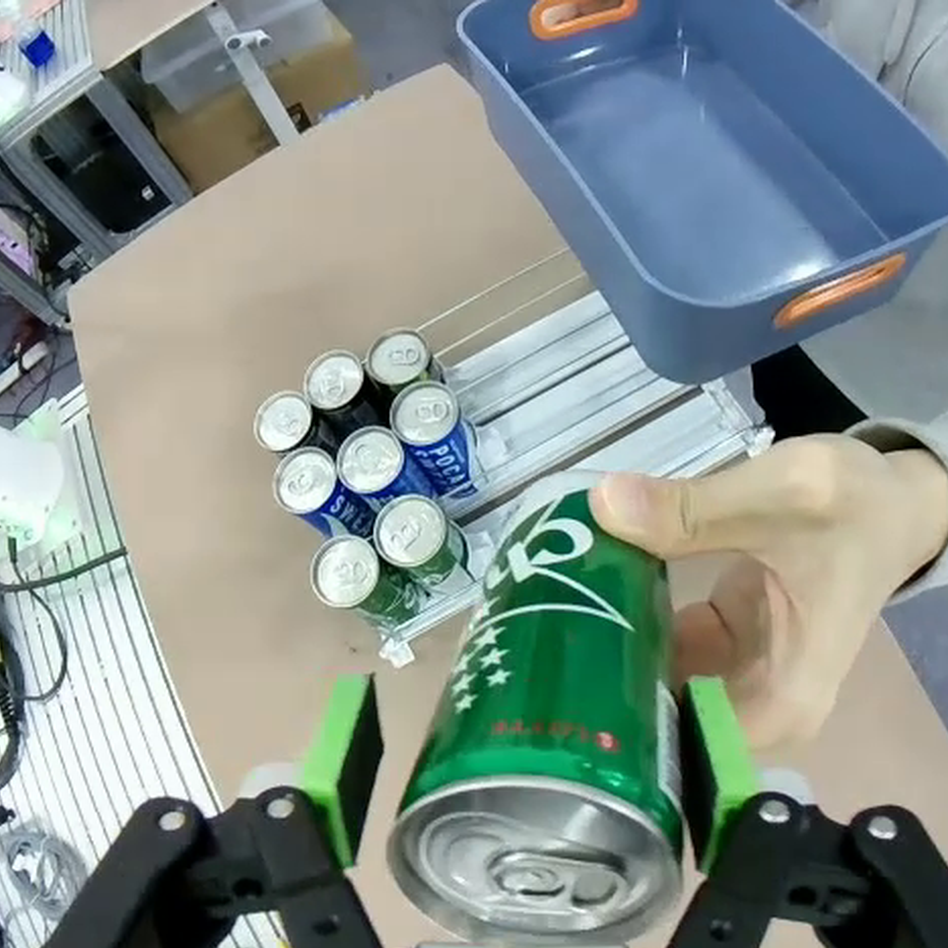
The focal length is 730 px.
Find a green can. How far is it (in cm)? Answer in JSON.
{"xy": [559, 703], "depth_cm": 11.0}
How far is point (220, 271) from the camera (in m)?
0.79
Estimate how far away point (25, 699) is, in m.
0.81
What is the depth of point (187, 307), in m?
0.78
